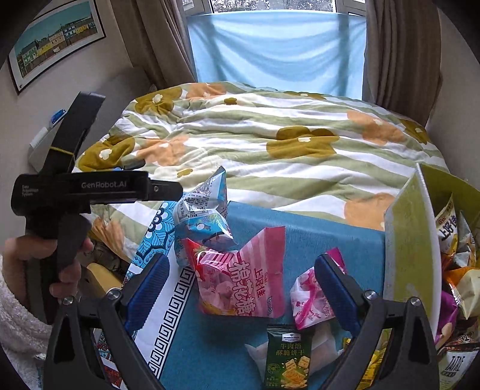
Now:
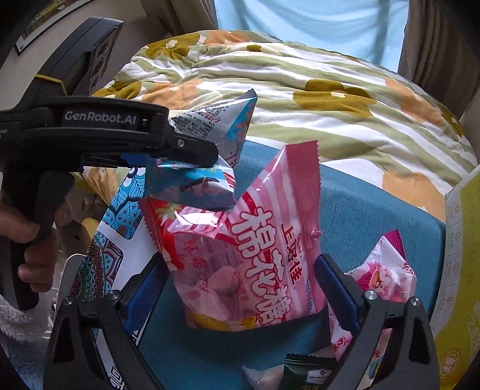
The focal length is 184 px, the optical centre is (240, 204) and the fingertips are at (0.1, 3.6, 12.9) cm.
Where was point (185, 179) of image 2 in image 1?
[205, 234]
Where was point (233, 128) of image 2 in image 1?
[220, 193]
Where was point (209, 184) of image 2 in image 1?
[219, 236]
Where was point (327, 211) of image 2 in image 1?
[285, 242]
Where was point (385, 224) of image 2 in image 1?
[329, 245]
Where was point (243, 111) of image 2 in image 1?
[221, 181]
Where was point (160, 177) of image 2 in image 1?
[190, 234]
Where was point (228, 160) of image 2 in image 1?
[222, 213]
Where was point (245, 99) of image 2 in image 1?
[220, 173]
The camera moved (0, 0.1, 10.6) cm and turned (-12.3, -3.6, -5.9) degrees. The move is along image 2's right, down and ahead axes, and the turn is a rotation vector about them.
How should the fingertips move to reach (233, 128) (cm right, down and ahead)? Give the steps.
Same point in image 1: (220, 193)
Lens distortion: too large to triangulate
Estimated depth ≈ 13.5 cm
Right of the camera ≈ -0.6 cm
Down from the camera ≈ -6.0 cm
From the fingertips = (right, down, depth) − fingertips = (-0.6, -6.0, 13.5) − (0.1, 3.6, 12.9) = (-0.7, -9.6, 0.6) cm
Would the fingertips close on that exact spot? no
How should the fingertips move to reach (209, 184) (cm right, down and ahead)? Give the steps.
Same point in image 1: (219, 236)
Lens distortion: too large to triangulate
Estimated depth ≈ 11.2 cm
Right of the camera = (x − centre x) × depth / focal length = (209 − 240) × 11.2 / 184 = -1.9 cm
Down from the camera = (y − centre y) × depth / focal length = (184 − 204) × 11.2 / 184 = -1.2 cm
From the fingertips = (right, down, depth) − fingertips = (-1.9, -1.2, 11.2) − (0.1, 3.6, 12.9) = (-2.0, -4.8, -1.7) cm
Would the fingertips close on that exact spot? no
